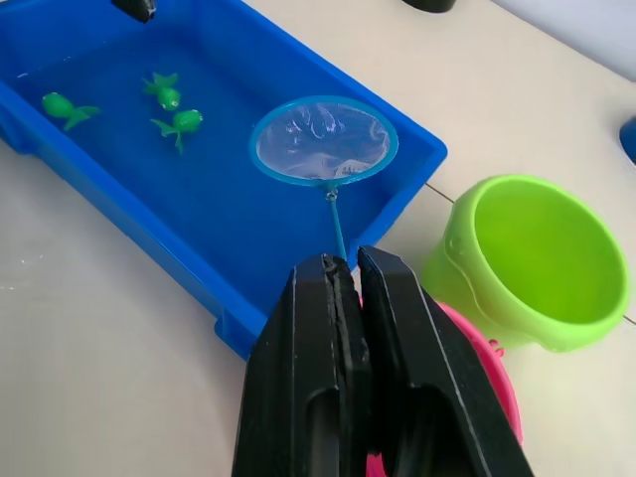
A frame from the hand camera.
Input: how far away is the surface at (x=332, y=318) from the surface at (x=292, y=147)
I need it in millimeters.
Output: 173 millimeters.
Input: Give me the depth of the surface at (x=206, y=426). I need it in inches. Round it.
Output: 9 inches.
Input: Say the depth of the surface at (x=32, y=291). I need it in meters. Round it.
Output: 0.25 meters.
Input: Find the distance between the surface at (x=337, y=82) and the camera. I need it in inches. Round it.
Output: 12 inches.
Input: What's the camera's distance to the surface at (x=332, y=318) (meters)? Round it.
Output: 0.07 meters.
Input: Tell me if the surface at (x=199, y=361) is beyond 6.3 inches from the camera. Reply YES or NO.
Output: YES.
